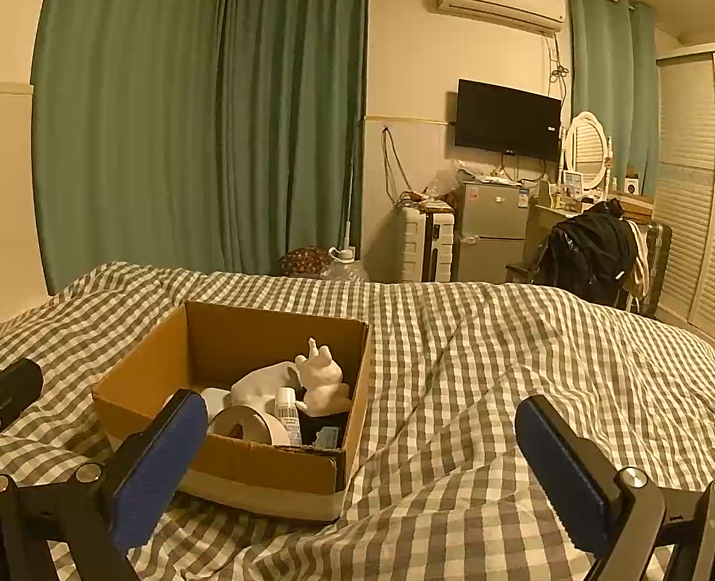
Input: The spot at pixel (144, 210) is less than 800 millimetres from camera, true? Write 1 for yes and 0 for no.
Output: 0
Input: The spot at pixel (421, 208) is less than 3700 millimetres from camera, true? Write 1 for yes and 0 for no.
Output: 1
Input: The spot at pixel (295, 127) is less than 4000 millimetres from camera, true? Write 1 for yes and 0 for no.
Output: 1
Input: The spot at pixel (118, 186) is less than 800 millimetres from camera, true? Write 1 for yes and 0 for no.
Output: 0
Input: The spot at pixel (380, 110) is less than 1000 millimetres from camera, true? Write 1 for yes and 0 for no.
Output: 0
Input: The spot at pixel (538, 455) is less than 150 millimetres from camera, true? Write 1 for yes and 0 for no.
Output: 1
